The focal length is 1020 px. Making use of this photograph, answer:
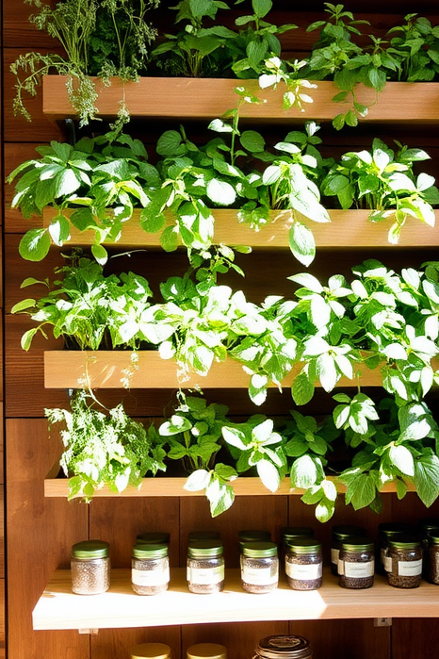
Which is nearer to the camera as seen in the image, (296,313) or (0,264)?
(296,313)

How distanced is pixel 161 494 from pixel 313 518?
45 centimetres

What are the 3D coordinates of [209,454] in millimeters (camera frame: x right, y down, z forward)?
(-20, 258, 2093)

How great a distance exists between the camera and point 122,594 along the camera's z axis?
2.22 meters

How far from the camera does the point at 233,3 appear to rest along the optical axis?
224cm

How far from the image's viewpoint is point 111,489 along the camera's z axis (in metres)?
2.07

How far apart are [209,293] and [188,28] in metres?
0.53

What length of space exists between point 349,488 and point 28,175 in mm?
871

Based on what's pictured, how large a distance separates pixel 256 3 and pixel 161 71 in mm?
269

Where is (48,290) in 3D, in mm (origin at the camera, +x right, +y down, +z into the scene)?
(-390, -87, 2377)

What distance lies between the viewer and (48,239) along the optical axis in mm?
2047

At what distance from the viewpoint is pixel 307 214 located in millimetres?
1951

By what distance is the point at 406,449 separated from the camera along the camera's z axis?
6.51 feet

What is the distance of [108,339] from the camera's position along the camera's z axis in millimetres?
2311

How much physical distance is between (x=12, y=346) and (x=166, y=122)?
62cm

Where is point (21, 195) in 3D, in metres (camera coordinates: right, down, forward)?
(-0.38, -0.25, 2.00)

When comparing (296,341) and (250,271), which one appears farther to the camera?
(250,271)

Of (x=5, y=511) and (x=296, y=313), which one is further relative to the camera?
(x=5, y=511)

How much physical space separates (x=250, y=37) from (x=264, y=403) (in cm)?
80

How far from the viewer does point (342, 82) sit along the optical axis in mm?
2043

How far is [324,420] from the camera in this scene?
7.66 feet
